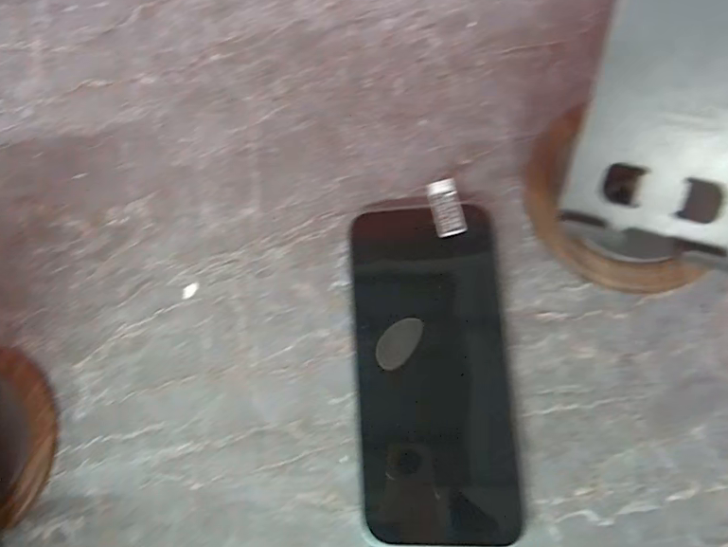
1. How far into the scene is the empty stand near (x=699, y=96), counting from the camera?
10.2 inches
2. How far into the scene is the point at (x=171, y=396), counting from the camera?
12.4 inches
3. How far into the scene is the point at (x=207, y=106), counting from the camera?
14.1 inches
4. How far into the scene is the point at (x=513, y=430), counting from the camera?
11.7 inches
